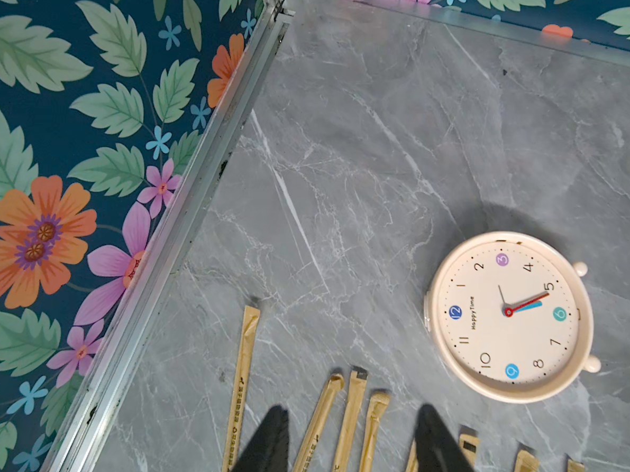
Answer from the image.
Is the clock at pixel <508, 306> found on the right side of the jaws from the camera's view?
yes

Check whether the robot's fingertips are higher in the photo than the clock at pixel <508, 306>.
no

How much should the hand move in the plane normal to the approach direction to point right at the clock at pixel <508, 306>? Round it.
0.12 m right; 0.10 m down

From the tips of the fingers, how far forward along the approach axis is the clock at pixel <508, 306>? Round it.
0.17 m

